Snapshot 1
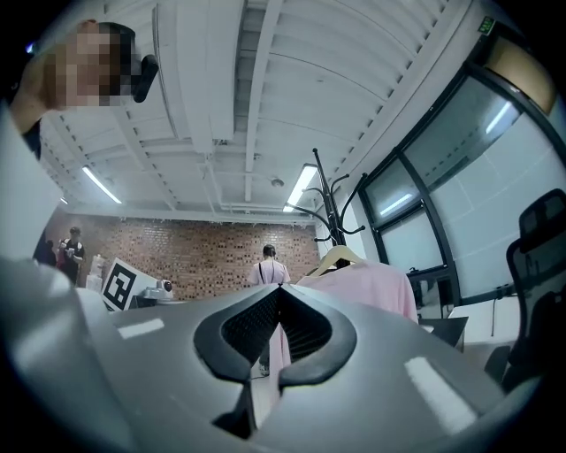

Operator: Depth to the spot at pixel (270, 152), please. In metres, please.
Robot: 1.89 m
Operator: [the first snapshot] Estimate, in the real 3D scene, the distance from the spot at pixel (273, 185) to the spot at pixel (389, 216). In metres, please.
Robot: 1.79 m
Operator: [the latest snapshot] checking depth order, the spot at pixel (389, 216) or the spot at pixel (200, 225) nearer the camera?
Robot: the spot at pixel (389, 216)
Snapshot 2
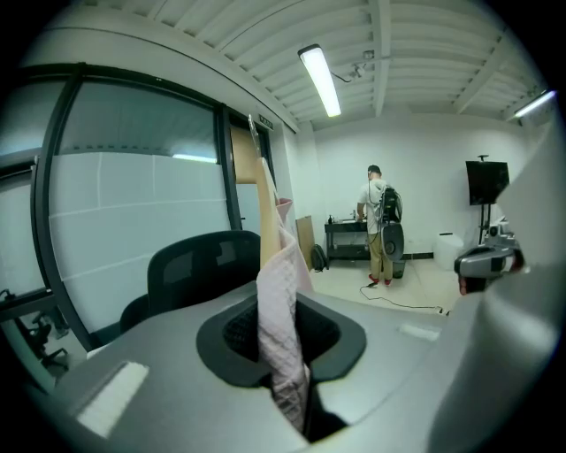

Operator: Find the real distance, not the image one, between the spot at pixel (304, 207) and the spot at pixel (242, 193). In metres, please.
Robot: 1.18 m
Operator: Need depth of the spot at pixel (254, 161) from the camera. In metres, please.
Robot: 1.84 m
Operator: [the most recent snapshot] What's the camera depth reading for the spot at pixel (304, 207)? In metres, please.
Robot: 2.37 m
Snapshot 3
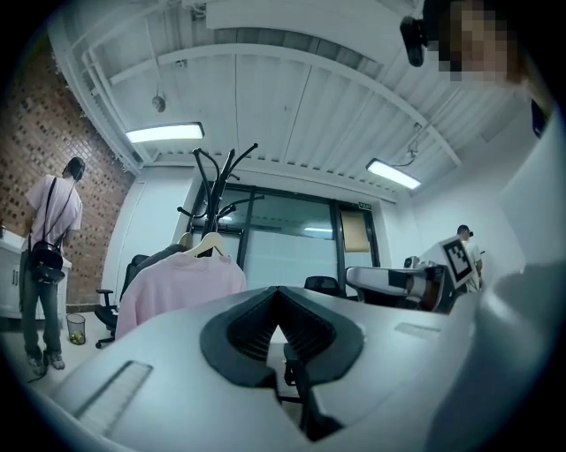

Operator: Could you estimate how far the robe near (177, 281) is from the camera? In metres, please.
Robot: 0.25 m
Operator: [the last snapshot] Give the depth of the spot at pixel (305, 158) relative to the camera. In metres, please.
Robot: 2.03 m
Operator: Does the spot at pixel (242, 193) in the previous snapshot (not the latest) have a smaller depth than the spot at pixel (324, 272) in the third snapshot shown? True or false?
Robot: true
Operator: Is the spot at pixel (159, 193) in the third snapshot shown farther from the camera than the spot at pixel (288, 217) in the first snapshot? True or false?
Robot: false
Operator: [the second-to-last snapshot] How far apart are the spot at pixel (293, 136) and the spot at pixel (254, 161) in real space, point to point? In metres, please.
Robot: 1.07 m
